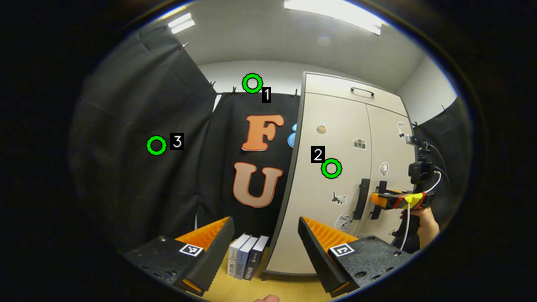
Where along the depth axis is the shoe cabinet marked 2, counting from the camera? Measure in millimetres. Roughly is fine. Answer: 369
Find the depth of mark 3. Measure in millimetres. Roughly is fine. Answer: 443
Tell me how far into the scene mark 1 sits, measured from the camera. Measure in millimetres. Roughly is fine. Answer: 1389
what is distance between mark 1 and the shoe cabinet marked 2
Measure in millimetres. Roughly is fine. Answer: 1470
